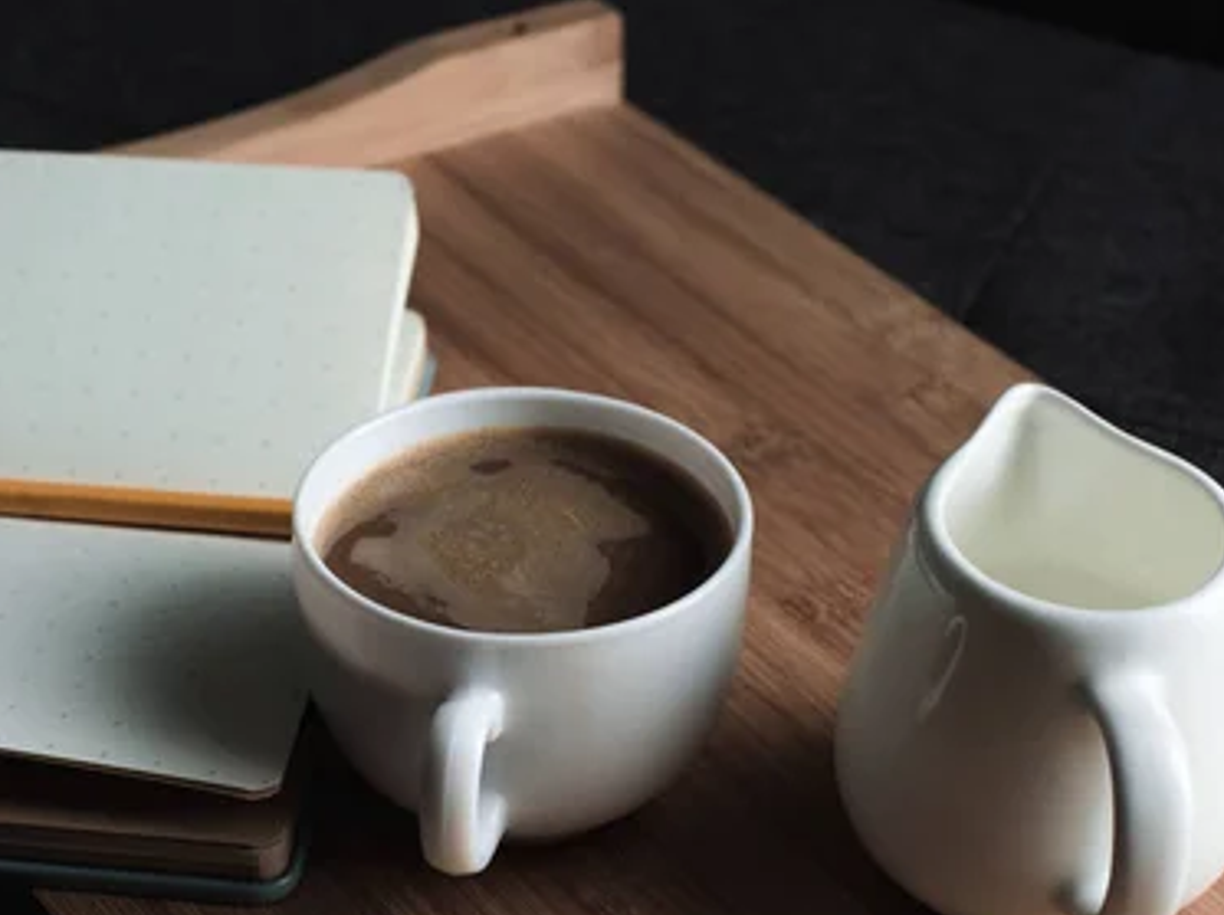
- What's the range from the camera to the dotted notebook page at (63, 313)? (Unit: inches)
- The depth is 30.6 in.
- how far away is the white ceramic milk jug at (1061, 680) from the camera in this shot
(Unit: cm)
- Approximately 62.7 cm.
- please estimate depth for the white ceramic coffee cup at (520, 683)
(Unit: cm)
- About 65.1 cm from the camera.
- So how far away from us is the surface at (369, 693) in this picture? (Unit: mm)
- Looks like 667 mm.
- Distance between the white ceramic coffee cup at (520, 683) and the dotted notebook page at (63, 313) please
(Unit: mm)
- ~179 mm
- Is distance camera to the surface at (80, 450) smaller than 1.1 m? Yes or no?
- yes
